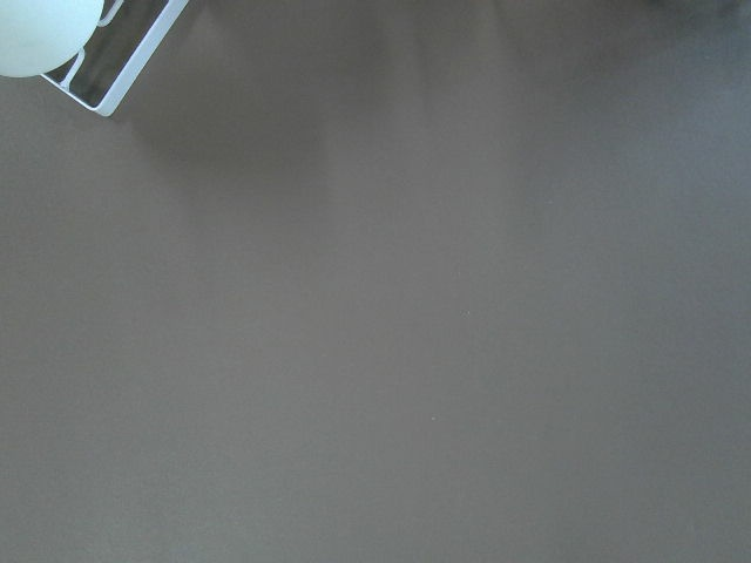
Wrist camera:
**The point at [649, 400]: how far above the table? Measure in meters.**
0.000

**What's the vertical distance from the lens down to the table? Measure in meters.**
0.320

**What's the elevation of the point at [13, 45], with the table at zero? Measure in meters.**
0.093

